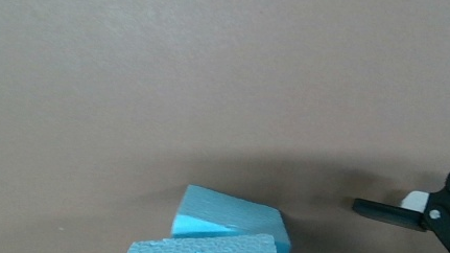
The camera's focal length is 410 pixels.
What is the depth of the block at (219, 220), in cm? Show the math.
Physical span ≈ 5.9 cm
Opposite edges: (179, 209), (289, 240)
Apparent span = √((289 - 179)² + (240 - 209)²) = 114 px
Distance = focal length × physical span / apparent span = 410 × 5.9 / 114 = 21.2 cm
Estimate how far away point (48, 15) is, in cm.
23.1
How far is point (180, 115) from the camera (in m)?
0.24
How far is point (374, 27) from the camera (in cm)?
23.5
